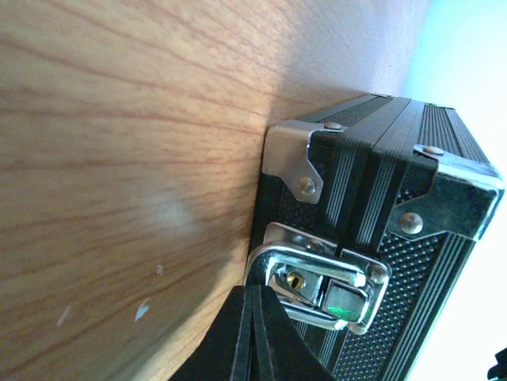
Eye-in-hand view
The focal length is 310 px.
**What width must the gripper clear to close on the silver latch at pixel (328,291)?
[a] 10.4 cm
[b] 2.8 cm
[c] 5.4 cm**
b

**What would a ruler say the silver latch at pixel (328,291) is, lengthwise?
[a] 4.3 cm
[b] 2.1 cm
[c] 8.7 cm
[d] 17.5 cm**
a

